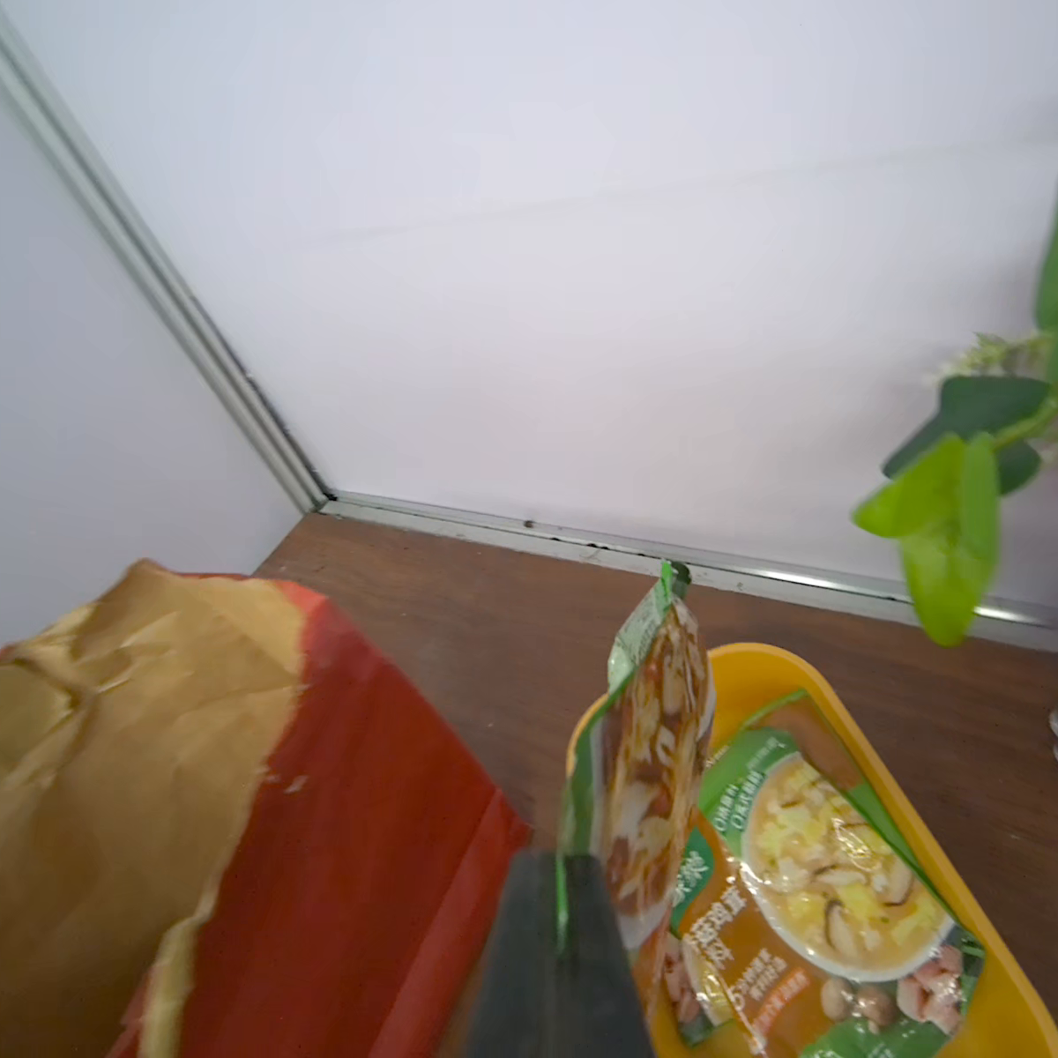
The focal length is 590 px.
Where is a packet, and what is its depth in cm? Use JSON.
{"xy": [817, 953], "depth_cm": 26.8}
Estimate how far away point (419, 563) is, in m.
0.63
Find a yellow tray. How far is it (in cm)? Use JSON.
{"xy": [758, 674], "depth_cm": 35.3}
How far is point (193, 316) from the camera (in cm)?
62.5
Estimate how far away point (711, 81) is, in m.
0.29
